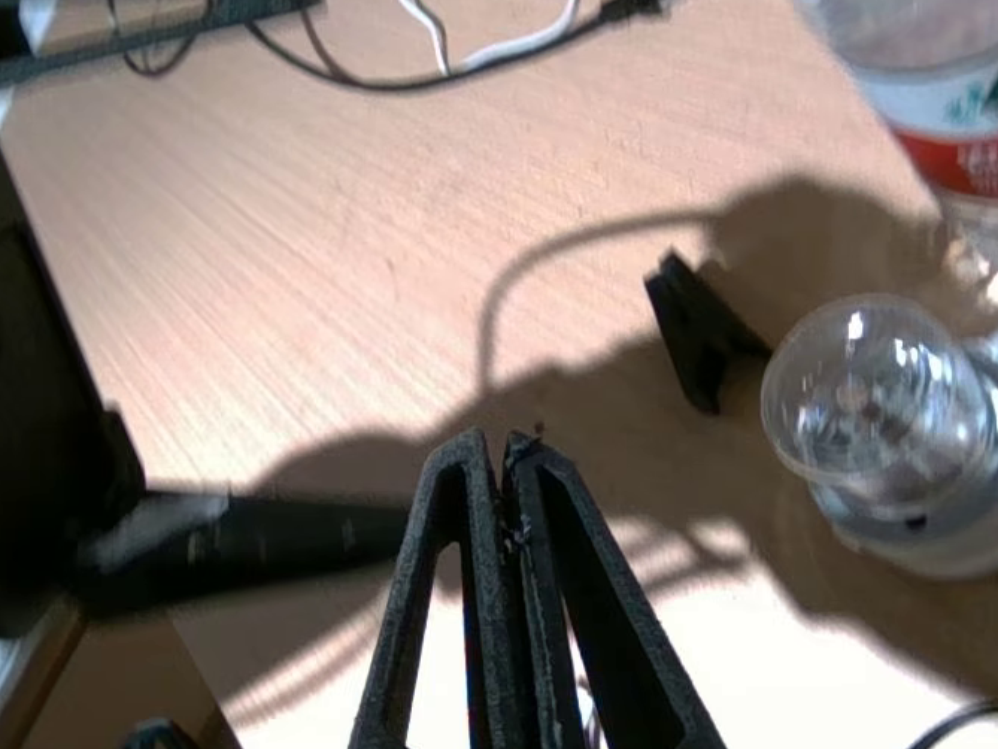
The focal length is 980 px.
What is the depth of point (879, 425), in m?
0.228
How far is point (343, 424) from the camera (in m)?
0.499
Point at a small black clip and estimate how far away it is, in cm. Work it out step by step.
Position in the image: (706, 333)
Endpoints: (669, 356), (724, 302)
Size in the image = sqrt((724 - 669)^2 + (356 - 302)^2) = 77 px
Actual size ≈ 2.5 cm
Depth = focal length * actual size / size in the image = 980 * 2.5 / 77 = 31.8 cm
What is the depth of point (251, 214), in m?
0.624
